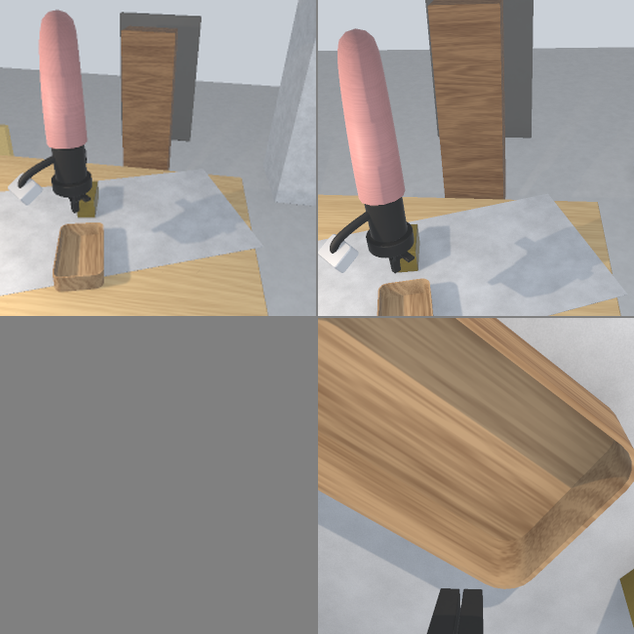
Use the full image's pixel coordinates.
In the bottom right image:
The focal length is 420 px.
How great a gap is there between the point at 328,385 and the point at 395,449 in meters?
0.04

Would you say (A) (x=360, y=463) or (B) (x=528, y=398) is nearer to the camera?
(B) (x=528, y=398)

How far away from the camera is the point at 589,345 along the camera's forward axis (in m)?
0.18

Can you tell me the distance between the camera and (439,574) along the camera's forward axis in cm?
25.9

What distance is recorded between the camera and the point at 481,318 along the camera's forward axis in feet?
0.53

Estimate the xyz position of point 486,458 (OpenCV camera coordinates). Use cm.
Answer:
(0.6, -0.9, 21.2)

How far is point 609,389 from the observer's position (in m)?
0.19

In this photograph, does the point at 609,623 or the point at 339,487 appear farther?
the point at 609,623

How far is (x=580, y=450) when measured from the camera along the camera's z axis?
0.20 m

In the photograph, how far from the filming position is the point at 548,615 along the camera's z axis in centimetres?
26.8

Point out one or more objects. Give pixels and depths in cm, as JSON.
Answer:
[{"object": "tray", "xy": [433, 433], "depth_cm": 20.8}]

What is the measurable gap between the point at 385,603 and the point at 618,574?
0.15m

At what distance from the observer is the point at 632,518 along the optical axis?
225mm

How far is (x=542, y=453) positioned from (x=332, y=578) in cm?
15.6

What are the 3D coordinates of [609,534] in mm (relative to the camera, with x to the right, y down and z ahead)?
(77, 33, 232)

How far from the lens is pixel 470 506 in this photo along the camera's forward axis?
228 millimetres
